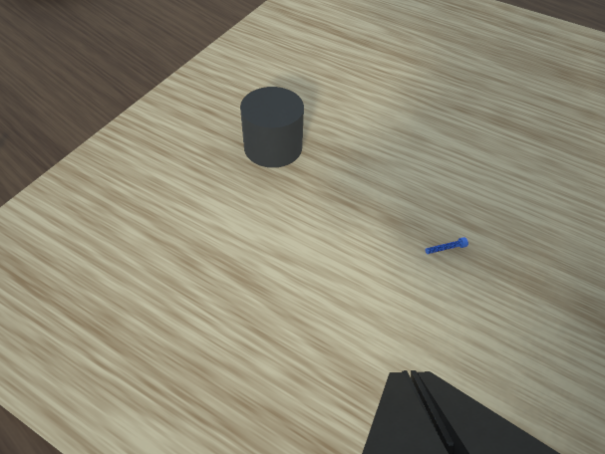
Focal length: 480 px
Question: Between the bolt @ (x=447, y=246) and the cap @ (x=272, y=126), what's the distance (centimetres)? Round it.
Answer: 10

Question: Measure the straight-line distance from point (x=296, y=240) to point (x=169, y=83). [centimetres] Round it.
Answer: 14

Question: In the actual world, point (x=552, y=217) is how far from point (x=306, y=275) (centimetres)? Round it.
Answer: 13

